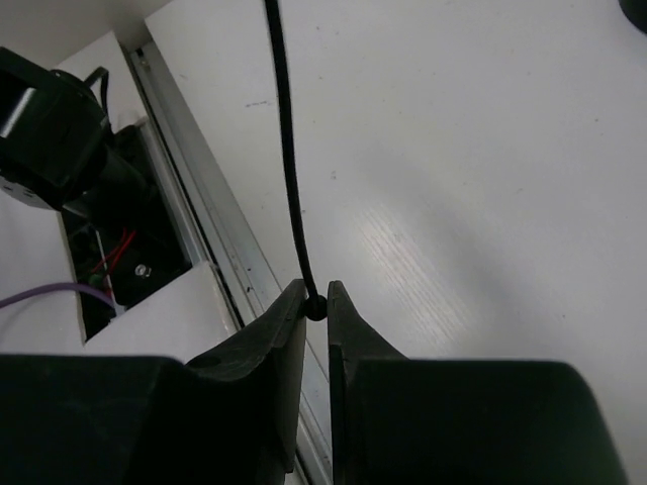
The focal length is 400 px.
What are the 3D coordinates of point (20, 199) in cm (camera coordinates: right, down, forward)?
(-23.2, -3.0, 29.1)

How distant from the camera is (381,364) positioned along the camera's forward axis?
3.4cm

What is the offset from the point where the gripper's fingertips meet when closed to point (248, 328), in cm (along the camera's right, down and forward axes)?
(-1.5, 0.3, -5.2)

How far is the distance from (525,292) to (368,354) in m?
0.207

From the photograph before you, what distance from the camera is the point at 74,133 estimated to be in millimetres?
271

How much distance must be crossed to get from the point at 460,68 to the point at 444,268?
0.606ft

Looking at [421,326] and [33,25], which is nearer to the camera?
[421,326]

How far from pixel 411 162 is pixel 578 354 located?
0.573ft

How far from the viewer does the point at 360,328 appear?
0.316 feet

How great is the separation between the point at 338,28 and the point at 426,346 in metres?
0.328

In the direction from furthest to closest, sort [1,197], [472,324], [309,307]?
[1,197] > [472,324] > [309,307]

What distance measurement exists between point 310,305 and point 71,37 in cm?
56.5

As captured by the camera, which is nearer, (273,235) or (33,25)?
(273,235)

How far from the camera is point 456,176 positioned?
0.983 feet

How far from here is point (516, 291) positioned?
25.3 centimetres

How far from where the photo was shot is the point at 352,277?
0.289 meters

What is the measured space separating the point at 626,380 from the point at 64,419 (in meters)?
0.270

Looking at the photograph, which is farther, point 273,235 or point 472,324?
point 273,235

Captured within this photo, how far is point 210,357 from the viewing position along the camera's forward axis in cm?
7.8

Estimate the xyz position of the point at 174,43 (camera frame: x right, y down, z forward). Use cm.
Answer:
(-19.2, -23.7, 47.7)

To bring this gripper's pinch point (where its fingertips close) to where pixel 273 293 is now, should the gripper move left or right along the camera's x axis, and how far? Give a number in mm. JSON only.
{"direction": "left", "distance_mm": 39}

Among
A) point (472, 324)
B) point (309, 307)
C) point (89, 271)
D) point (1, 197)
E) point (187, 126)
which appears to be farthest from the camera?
point (1, 197)

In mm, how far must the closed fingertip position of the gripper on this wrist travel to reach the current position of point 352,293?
138

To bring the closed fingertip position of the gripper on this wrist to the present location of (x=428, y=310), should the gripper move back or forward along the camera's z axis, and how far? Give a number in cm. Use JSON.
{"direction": "forward", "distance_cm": 11.5}

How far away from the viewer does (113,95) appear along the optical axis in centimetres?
45.5

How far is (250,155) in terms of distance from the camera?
0.368m

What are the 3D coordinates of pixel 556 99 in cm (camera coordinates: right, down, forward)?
(17.3, -10.8, 30.3)
